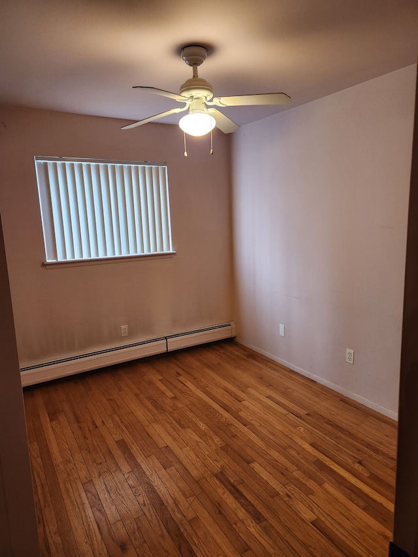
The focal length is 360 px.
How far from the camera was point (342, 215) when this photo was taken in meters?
2.87

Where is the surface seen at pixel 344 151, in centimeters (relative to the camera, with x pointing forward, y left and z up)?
(279, -106, 100)

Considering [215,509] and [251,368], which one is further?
[251,368]

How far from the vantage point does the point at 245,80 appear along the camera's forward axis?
8.23 ft

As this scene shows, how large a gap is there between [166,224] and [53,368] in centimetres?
183

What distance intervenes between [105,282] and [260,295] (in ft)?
5.41

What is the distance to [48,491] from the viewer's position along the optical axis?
6.70 feet

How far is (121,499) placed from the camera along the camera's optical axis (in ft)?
6.45

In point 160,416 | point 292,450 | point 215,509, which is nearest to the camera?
point 215,509

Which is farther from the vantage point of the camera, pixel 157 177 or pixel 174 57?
pixel 157 177

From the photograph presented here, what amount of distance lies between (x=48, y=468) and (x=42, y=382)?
1280 mm

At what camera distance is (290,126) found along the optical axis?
10.6 ft

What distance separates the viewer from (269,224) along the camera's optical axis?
143 inches

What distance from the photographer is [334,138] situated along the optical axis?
9.35 feet

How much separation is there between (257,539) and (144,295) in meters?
2.56

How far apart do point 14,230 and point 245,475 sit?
106 inches

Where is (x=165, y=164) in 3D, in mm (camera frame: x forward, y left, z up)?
(3762, 460, 1204)

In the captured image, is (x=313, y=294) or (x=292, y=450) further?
(x=313, y=294)

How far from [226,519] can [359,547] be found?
63 cm

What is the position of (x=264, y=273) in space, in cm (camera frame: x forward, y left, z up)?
(379, -60, 5)

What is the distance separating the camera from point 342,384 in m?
3.05

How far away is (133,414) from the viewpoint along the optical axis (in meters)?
2.82

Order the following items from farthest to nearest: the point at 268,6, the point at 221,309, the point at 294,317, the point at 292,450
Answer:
the point at 221,309 → the point at 294,317 → the point at 292,450 → the point at 268,6
